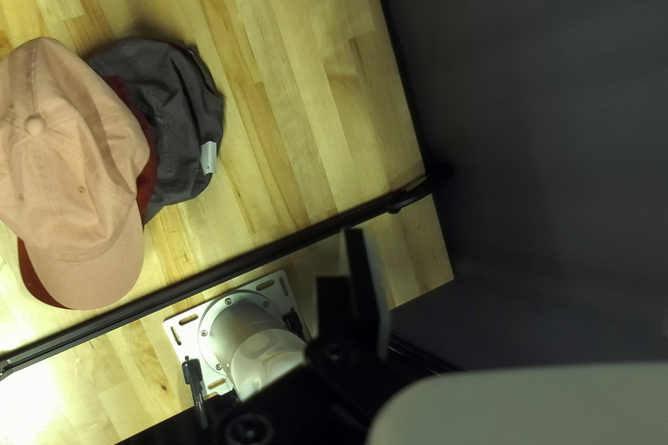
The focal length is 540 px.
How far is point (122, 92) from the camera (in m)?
0.592
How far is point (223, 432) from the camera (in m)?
0.093
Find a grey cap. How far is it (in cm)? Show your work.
Pixel: (160, 68)
Opposite edges: (138, 37), (197, 195)
Span in pixels = √((197 − 138)² + (195 − 37)²) = 169 px
Physical span ≈ 18.6 cm
Depth = focal length × physical span ÷ span in pixels = 540 × 18.6 ÷ 169 = 59.4 cm
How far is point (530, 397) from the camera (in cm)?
7.3
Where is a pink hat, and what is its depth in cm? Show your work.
Pixel: (57, 138)
Opposite edges: (2, 220), (138, 123)
Span in pixels = √((138 − 2)² + (220 − 123)²) = 167 px
Physical span ≈ 16.7 cm
Depth = focal length × physical span ÷ span in pixels = 540 × 16.7 ÷ 167 = 54.0 cm
